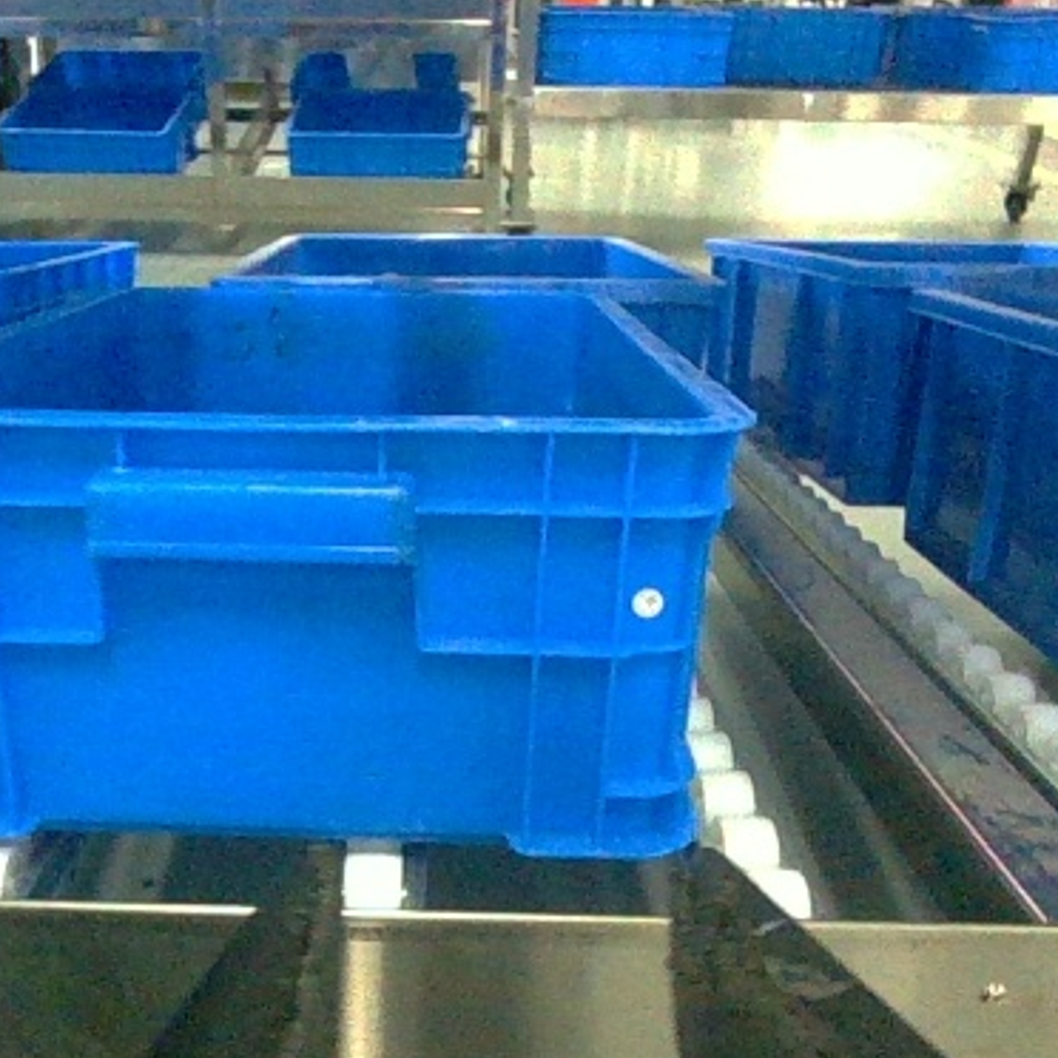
Edge to edge, the handle spans 28 mm.
